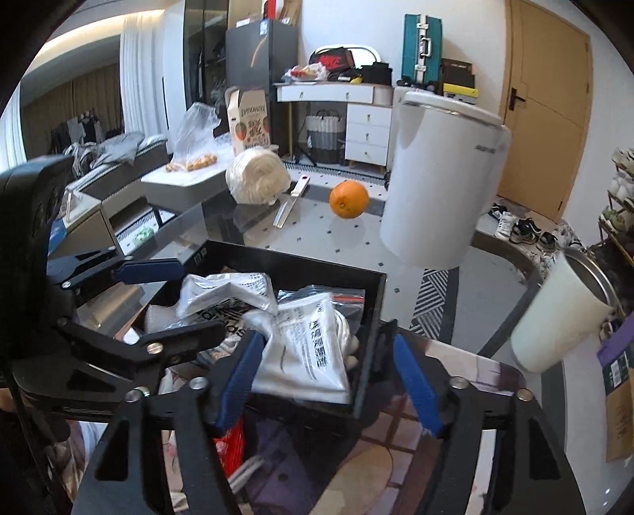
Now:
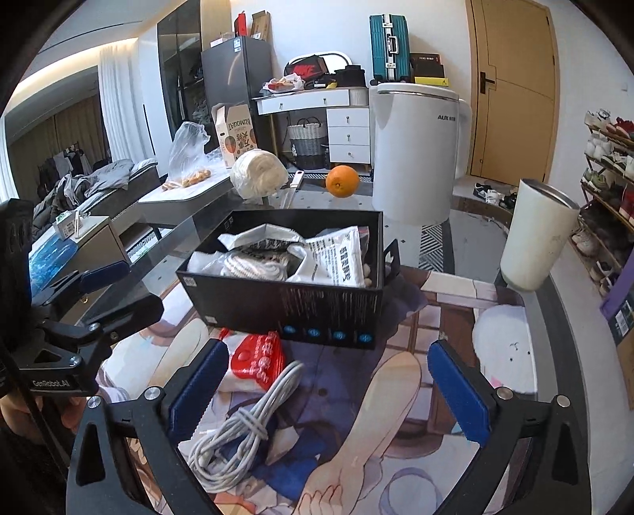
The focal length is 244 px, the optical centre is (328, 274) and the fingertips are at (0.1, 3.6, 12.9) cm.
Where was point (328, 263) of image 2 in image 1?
[295, 341]
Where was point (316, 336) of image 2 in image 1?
[282, 420]
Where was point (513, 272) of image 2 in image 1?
[523, 353]
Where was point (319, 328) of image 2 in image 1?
[286, 418]
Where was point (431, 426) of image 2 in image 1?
out of view
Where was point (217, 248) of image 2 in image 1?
[178, 300]
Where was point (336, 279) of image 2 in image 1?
[308, 363]
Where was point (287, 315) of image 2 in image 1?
[248, 402]
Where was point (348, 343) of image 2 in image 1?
[318, 431]
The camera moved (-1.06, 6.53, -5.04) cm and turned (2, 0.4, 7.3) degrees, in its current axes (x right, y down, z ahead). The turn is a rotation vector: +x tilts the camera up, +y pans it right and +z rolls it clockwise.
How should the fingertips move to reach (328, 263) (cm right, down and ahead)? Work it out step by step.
Same point in image 1: (295, 341)
Lens distortion: small
Corrected for the turn = (295, 341) rotated by (-2, -0.4, -7.3) degrees = (302, 354)
Shift in y = 354 − 263 = 91 px
Pixels from centre = 354 − 274 = 80 px
Depth = (focal length × move down − pixels from centre × move ahead) ÷ shift = (244 × 6.53 − 80 × (-5.04)) ÷ 91 = (1593.32 − (-403.2)) ÷ 91 = 1996.52 ÷ 91 = 21.9 cm
Right of the camera = (x − centre x) × depth ÷ focal length = (328 − 328) × 21.9 ÷ 244 = 0.0 cm
Down from the camera = (y − centre y) × depth ÷ focal length = (263 − 274) × 21.9 ÷ 244 = -1.0 cm
Offset = (right, down, depth) − fingertips = (0.0, -1.0, 21.9) − (0.1, 3.6, 12.9) = (-0.1, -4.6, 9.0) cm
Would the fingertips close on that exact spot? no
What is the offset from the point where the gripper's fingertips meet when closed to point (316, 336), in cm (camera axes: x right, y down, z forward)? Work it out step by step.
Same point in image 1: (282, 420)
Lens distortion: too large to triangulate
Estimated depth ≈ 20.3 cm
Right of the camera ≈ -1.1 cm
Down from the camera ≈ 5.3 cm
Offset = (right, down, depth) − fingertips = (-1.1, 5.3, 20.3) − (0.1, 3.6, 12.9) = (-1.2, 1.7, 7.4) cm
Would the fingertips close on that exact spot? no
